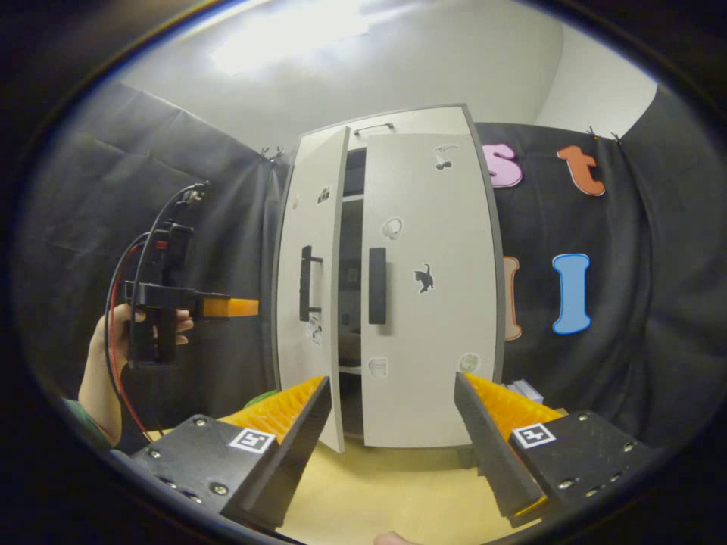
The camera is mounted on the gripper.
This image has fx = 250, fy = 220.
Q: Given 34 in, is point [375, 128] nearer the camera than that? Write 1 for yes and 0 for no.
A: 1
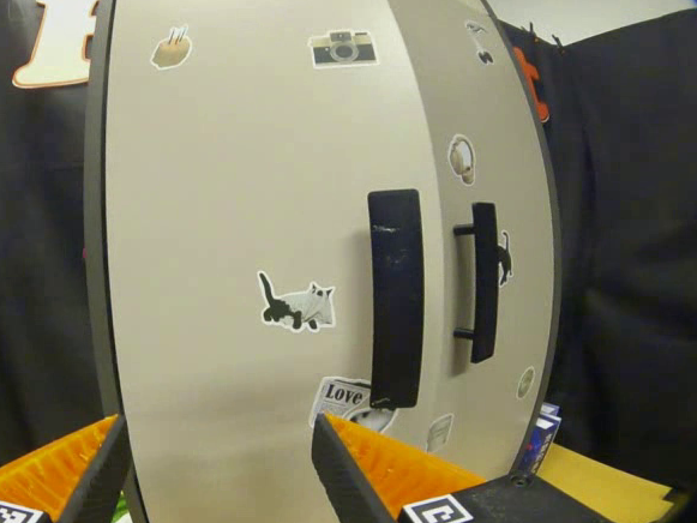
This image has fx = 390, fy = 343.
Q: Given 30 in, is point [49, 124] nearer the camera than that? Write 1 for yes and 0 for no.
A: 1
